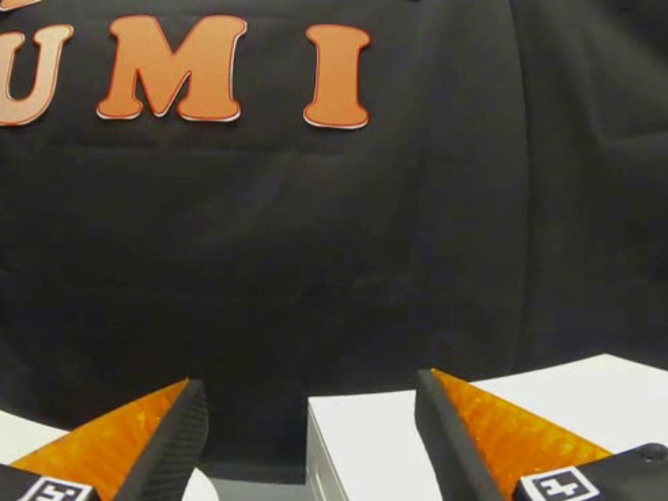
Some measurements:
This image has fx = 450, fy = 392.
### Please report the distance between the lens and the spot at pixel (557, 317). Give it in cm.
roughly 113.3 centimeters

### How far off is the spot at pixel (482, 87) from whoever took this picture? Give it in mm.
roughly 1147 millimeters

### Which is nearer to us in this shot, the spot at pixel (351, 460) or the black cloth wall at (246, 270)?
the spot at pixel (351, 460)

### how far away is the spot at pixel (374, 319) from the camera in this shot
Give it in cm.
roughly 120.0 centimeters

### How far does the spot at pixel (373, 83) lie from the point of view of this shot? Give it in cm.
roughly 110.7 centimeters

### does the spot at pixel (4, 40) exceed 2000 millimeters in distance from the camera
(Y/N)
N

